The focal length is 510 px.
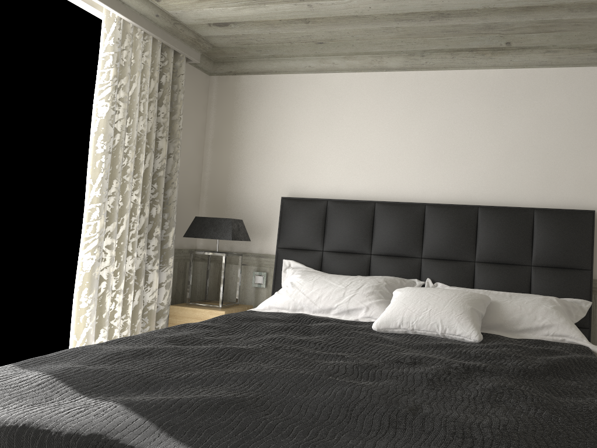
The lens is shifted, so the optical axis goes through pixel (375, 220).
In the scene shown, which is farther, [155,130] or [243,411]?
[155,130]

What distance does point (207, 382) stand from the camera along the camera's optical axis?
5.75 ft

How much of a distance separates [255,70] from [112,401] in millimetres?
3459

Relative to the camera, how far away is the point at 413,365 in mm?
2141

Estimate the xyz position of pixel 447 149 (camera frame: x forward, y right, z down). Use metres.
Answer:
(3.98, 0.57, -0.55)

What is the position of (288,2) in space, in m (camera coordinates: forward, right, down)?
(3.24, -0.55, -1.39)

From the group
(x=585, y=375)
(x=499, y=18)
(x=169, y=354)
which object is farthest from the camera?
(x=499, y=18)

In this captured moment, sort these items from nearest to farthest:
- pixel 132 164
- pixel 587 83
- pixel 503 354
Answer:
pixel 503 354 → pixel 132 164 → pixel 587 83

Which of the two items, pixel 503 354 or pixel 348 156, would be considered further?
pixel 348 156

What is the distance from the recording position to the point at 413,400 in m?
1.65

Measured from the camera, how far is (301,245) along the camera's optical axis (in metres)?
4.10

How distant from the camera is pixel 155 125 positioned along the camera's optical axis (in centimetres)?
370

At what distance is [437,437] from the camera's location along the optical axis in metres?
1.38

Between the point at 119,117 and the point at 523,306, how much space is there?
2.90 metres

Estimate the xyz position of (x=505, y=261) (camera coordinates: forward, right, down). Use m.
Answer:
(3.69, 0.94, 0.30)

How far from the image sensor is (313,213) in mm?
4091

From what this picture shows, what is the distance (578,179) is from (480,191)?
2.30 feet

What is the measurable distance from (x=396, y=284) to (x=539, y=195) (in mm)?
1255

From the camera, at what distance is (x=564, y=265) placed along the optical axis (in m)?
3.59

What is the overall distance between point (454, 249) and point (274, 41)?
2.10m

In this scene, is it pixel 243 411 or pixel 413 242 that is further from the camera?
pixel 413 242

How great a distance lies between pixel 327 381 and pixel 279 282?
7.84ft

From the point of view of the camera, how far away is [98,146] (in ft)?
10.7
